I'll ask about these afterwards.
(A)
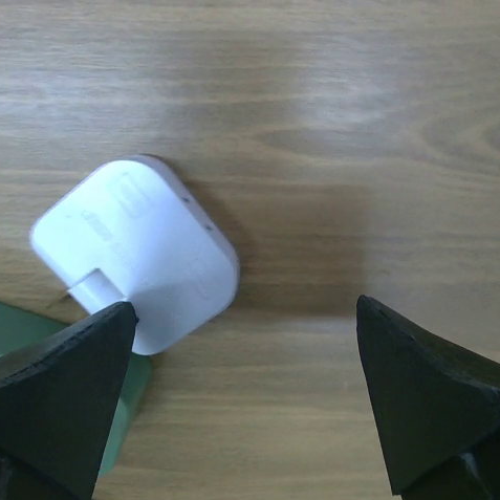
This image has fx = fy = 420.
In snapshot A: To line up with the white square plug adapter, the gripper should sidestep left.
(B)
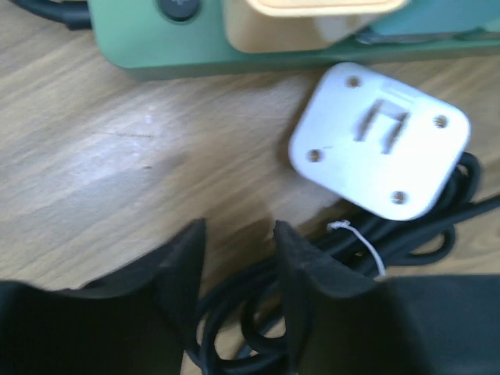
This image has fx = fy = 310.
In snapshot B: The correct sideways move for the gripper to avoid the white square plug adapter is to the left.
